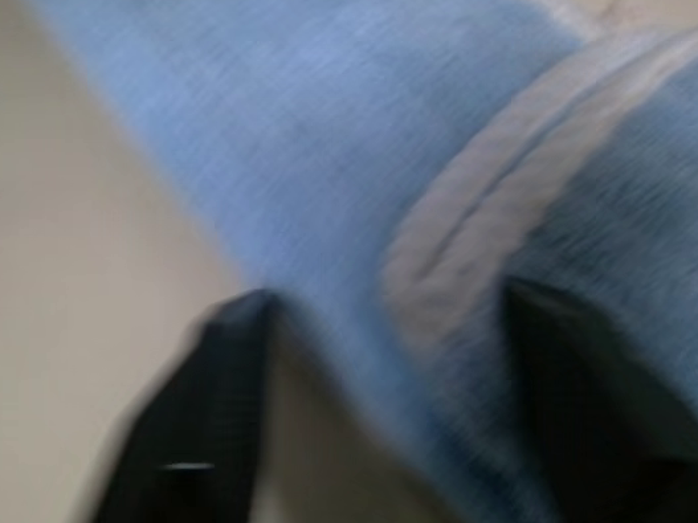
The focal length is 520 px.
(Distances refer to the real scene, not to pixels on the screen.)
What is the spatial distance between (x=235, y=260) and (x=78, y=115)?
0.057m

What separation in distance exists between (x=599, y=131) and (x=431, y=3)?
2.12 inches

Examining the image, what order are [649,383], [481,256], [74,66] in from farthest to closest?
[74,66], [481,256], [649,383]

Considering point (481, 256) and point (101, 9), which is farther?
point (101, 9)

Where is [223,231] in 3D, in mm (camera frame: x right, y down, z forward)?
(-26, -6, 108)

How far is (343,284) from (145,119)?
0.062m

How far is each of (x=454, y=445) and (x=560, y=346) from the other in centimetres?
2.6

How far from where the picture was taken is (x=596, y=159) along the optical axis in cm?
10.3

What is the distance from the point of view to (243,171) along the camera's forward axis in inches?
4.34

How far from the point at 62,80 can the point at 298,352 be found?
0.092 meters

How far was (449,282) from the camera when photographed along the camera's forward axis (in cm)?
9.3

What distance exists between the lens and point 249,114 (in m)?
0.115

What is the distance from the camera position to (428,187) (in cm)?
10.5

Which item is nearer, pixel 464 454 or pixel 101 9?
pixel 464 454

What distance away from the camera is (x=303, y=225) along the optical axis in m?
0.105

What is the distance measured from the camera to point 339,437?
96mm

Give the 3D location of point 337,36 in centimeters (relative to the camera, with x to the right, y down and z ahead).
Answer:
(-0.3, -5.3, 12.3)

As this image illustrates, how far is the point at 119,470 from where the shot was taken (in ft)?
0.207

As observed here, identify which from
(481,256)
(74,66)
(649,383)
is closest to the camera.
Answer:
(649,383)

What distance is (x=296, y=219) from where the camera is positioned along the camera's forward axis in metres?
0.106

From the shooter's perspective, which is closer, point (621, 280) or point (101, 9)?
point (621, 280)

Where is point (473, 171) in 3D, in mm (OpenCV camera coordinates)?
(25, -18, 105)

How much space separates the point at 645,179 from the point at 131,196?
0.350 feet
